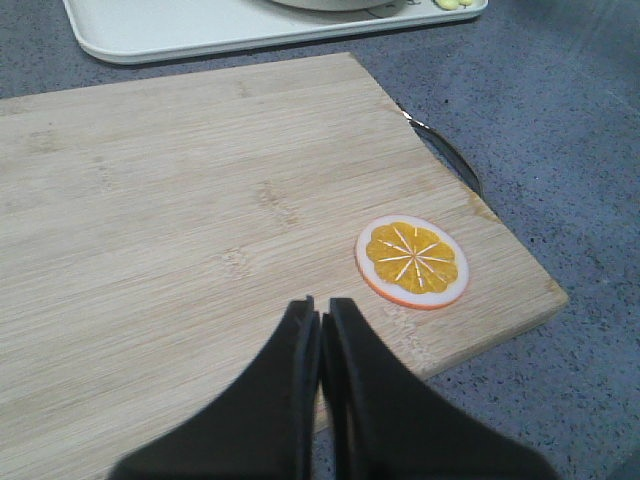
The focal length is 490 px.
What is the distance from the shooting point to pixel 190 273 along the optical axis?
231 mm

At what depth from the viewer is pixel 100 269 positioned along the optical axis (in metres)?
0.226

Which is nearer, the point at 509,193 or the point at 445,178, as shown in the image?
the point at 445,178

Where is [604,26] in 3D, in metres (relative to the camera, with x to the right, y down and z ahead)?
(0.294, -0.198, 0.513)

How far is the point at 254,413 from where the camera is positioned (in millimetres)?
72

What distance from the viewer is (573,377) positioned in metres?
0.241

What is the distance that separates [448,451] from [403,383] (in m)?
0.019

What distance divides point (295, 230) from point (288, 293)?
0.127 ft

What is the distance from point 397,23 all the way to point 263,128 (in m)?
0.203

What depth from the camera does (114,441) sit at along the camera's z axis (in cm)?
18.0

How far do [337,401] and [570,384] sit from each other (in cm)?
19.0

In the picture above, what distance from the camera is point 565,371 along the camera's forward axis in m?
0.243

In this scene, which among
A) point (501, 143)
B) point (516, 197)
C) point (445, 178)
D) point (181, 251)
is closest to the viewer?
point (181, 251)

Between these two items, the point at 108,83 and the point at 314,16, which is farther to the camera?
the point at 314,16

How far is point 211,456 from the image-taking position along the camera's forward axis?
6.2 centimetres

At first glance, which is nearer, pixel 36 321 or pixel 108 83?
pixel 36 321

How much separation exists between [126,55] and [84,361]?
22.9cm

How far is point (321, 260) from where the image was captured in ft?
0.809

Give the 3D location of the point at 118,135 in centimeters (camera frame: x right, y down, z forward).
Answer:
(-11.7, -4.8, 28.5)

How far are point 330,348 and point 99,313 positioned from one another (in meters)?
0.143

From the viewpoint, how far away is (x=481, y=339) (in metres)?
0.229

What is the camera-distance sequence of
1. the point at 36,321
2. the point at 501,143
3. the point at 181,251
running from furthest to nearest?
the point at 501,143 → the point at 181,251 → the point at 36,321

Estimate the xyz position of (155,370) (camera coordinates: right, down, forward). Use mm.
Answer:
(-67, 62, 199)
